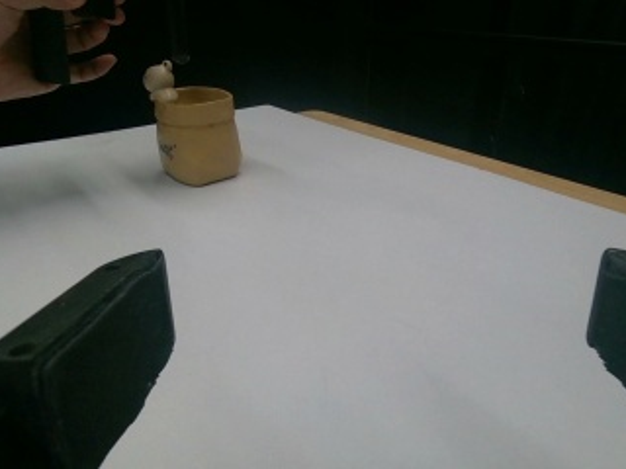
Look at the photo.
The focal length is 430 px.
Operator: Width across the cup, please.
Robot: Approximately 70 millimetres.
